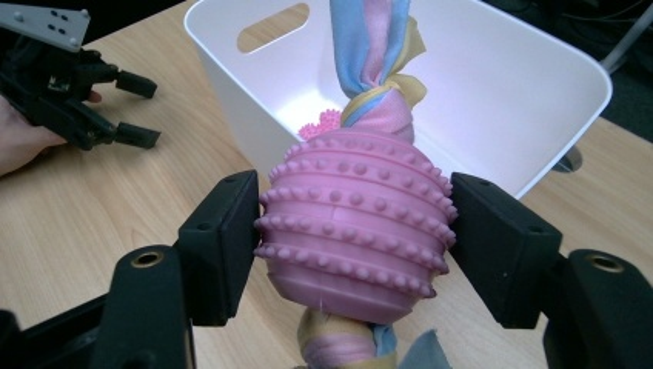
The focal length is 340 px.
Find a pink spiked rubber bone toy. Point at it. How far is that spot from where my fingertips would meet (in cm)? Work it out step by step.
Where the fingertips would meet: at (352, 203), depth ≈ 11.2 cm
Pink spiked rubber bone toy: at (351, 225), depth ≈ 7.6 cm
Ahead = object depth − fingertip depth = 7.6 − 11.2 = -3.6 cm
Right of the fingertips ≈ -0.3 cm
Down from the fingertips ≈ 0.3 cm
Distance = √(ahead² + right² + down²) = √((-3.6)² + (-0.3)² + 0.3²) = 3.6 cm
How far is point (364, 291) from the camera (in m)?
0.077
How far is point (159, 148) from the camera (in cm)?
37.0
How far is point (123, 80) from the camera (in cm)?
38.1
